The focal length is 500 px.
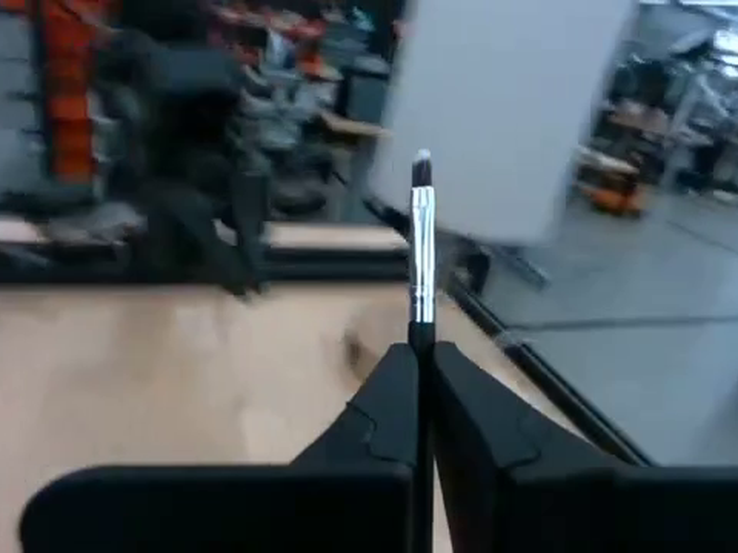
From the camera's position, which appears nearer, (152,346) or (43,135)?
(152,346)

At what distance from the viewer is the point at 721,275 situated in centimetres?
363.0

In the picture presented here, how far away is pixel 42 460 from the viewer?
323mm

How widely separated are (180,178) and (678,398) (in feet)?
7.774

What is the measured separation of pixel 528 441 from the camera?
0.210ft

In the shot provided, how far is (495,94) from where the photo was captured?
34.3cm

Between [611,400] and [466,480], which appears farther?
[611,400]

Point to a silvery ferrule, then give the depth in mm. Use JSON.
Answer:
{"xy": [418, 252], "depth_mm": 113}

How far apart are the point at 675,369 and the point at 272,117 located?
212.6cm

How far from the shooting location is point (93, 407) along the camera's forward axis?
0.371m

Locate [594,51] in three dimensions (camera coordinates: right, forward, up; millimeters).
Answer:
(154, 341, 154)

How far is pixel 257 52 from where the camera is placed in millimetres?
1896

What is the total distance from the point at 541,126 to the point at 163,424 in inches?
13.81

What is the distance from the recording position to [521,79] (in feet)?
1.108

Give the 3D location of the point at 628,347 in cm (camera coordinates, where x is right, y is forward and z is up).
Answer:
(126.0, 241.8, -34.8)

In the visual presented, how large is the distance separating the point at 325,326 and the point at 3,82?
2353mm

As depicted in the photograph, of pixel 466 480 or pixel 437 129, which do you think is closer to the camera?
pixel 466 480

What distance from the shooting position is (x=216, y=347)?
46.4 cm
